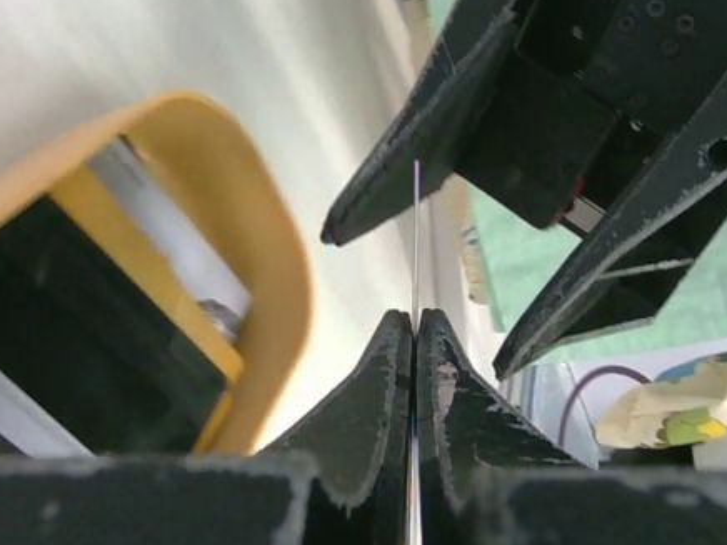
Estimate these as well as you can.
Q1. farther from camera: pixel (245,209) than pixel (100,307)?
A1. yes

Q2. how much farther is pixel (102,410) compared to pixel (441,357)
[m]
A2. 0.080m

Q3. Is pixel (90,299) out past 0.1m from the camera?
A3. yes

